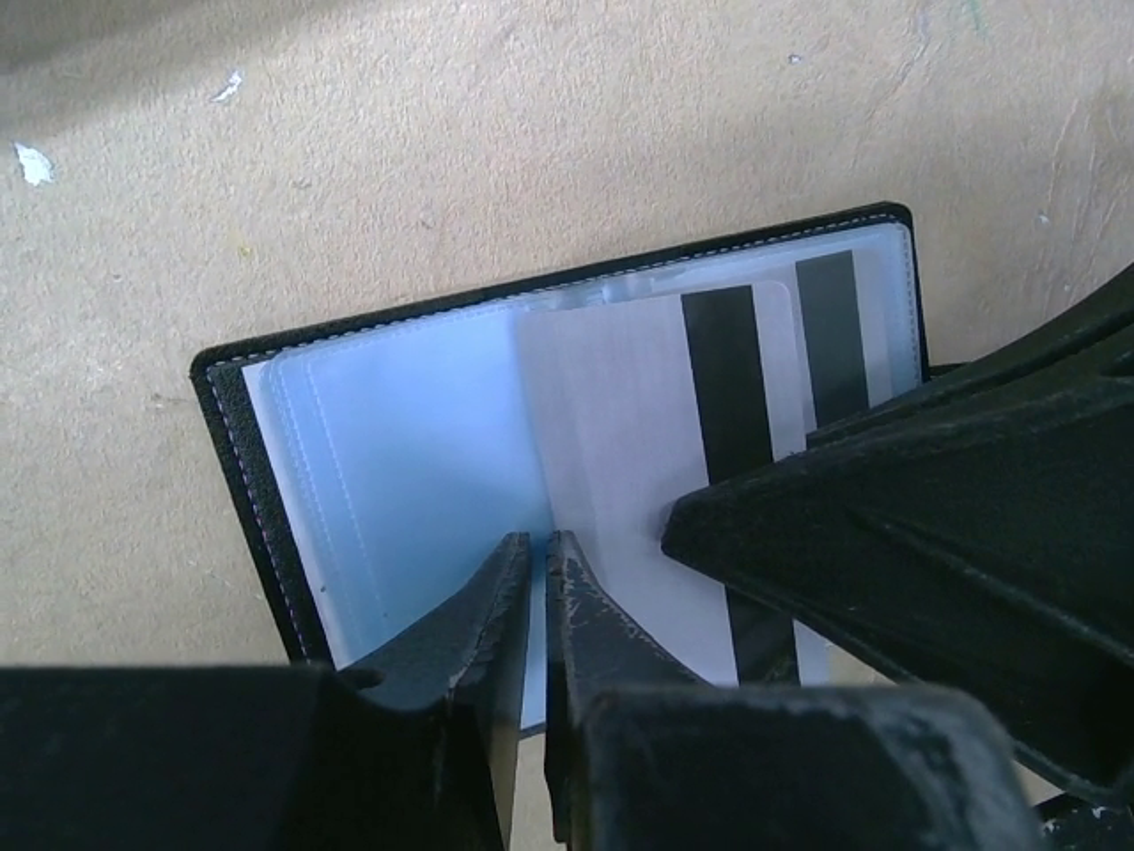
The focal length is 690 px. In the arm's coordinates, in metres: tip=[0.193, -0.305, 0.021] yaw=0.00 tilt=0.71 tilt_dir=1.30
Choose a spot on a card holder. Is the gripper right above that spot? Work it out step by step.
Card holder: pixel (376, 438)
Going straight down, the gripper lands at: (530, 534)
Offset right in the picture: about -0.032 m
Offset up in the picture: about 0.024 m
Picture right, in the arm's axes = (cos(yaw), sin(yaw)) = (cos(0.00), sin(0.00)) = (1.000, 0.000)
Picture up, in the arm's axes = (-sin(yaw), cos(yaw)) = (0.000, 1.000)
Move = offset right * picture right + offset up * picture up = -0.032 * (1.000, 0.000) + 0.024 * (0.000, 1.000) = (-0.032, 0.024) m
New position = tip + move = (0.193, -0.305) + (-0.032, 0.024) = (0.161, -0.281) m
Length of the move = sqrt((-0.032)^2 + 0.024^2) = 0.040 m
Lined up (within 0.02 m)? 0.040 >= 0.02, so no
